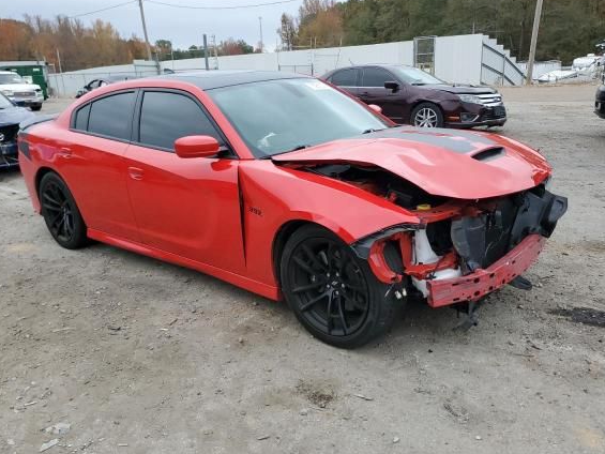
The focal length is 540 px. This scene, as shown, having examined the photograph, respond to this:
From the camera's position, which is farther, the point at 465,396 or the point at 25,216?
the point at 25,216

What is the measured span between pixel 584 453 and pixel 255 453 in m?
1.41

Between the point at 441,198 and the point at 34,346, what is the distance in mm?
2715

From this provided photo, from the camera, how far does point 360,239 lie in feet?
9.04

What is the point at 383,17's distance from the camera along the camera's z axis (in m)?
73.8

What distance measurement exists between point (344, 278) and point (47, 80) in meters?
43.6

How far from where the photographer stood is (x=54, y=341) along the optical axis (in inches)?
138

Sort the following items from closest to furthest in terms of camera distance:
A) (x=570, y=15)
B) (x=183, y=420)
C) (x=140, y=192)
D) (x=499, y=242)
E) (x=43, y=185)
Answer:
(x=183, y=420) < (x=499, y=242) < (x=140, y=192) < (x=43, y=185) < (x=570, y=15)

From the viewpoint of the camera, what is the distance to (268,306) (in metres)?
3.78

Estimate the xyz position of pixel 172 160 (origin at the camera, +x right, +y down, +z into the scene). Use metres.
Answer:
(-0.92, -0.48, 3.82)

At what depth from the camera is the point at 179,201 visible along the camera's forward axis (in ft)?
12.5

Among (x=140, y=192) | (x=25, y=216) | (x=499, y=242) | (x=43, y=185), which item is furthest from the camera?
(x=25, y=216)

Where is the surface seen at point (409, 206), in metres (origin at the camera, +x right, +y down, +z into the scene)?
(0.59, -0.12, 2.96)

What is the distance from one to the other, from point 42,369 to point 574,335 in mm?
3165

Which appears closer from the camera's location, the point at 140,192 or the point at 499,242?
the point at 499,242

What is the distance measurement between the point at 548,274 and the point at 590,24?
6318cm

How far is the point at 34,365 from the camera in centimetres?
324

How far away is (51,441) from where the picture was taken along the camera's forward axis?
2.57 metres

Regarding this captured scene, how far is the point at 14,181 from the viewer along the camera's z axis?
28.4 ft

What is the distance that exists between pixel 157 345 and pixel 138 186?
4.28 feet

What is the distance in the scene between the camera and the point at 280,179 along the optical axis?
3.21m

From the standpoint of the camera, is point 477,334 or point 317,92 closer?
point 477,334

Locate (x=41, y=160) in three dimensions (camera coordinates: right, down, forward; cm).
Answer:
(-248, -64, 508)
